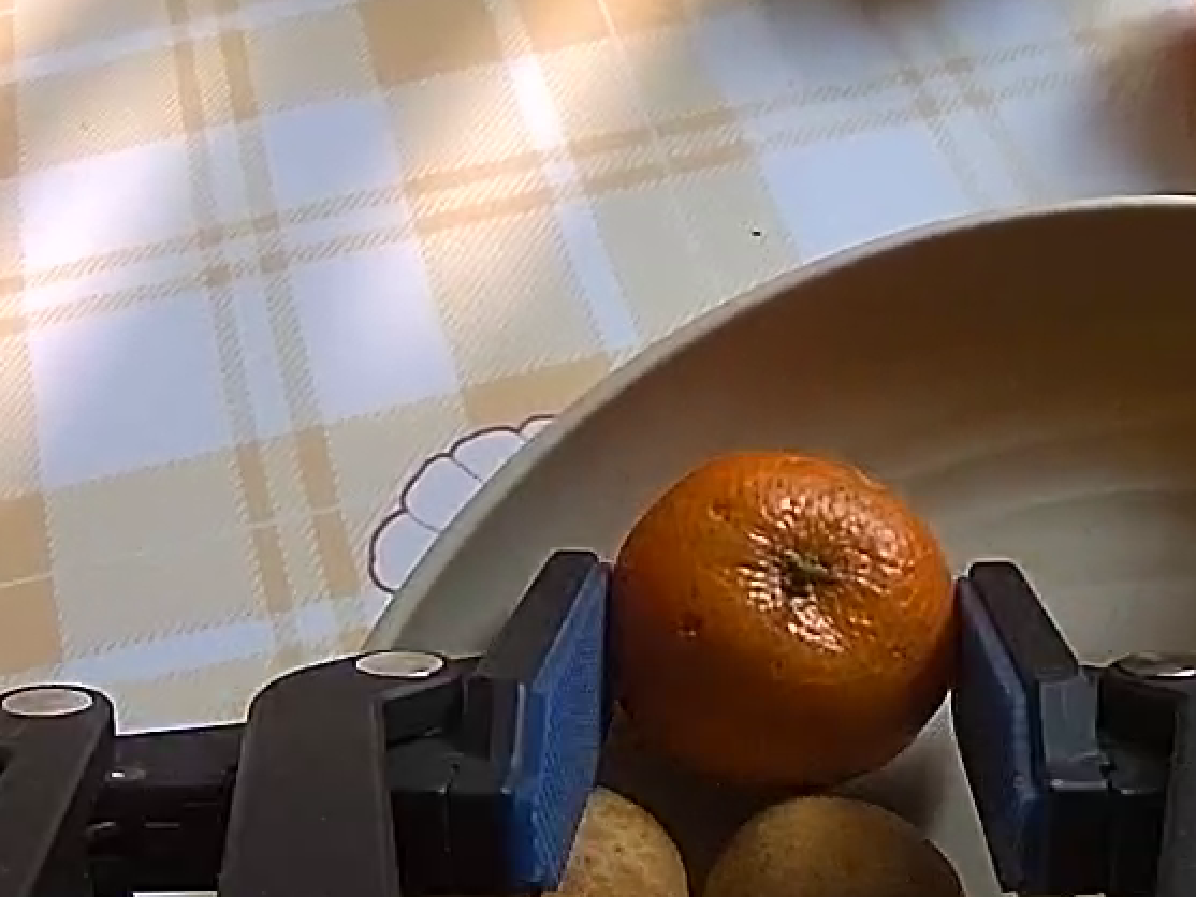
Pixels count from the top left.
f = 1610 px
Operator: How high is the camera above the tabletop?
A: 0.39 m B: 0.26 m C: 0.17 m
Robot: C
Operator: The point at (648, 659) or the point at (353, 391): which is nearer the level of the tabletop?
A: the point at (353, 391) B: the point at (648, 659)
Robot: A
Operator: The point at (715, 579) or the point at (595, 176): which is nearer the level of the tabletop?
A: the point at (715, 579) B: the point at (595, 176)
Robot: B
